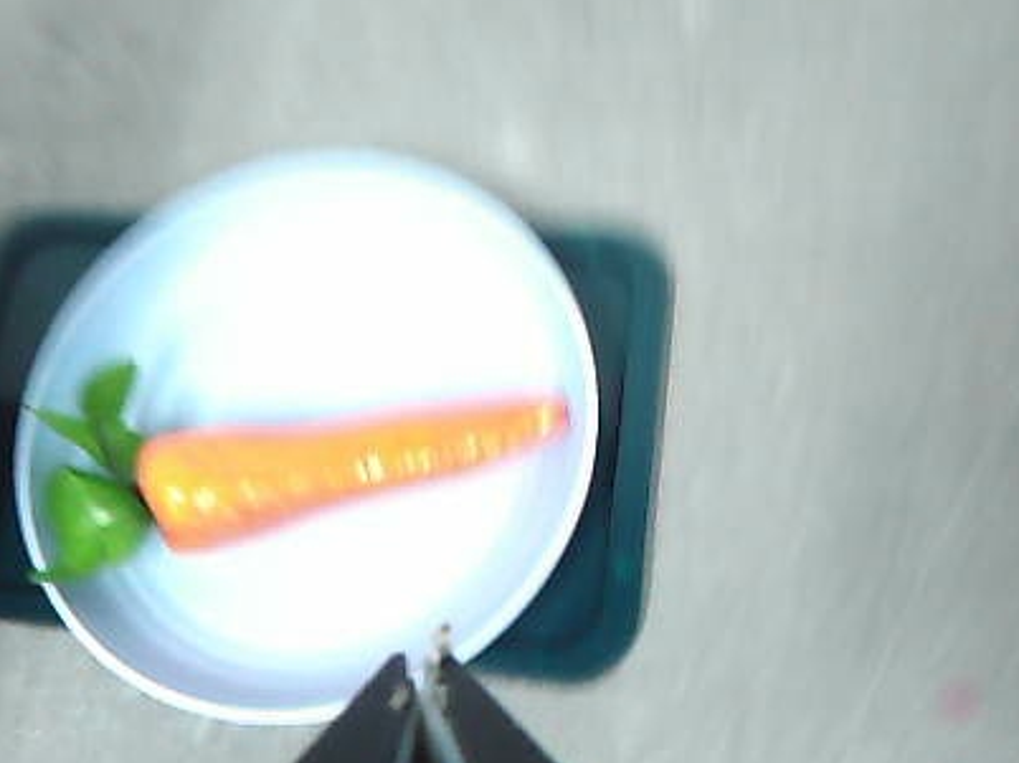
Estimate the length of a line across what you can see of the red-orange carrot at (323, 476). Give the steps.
Physical size ≈ 10.7 cm
Edge pixels: (144, 494), (489, 460)
Size in pixels = √((489 − 144)² + (494 − 460)²) = 347 px
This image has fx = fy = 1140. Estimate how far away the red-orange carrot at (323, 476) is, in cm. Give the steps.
Distance = focal length × physical size ÷ size in pixels = 1140 × 10.7 ÷ 347 = 35.2 cm
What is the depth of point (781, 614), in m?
0.35
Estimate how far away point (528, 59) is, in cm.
43.2
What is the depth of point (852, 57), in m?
0.40
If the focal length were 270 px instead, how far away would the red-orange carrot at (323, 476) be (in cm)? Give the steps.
Distance = focal length × physical size ÷ size in pixels = 270 × 10.7 ÷ 347 = 8.3 cm
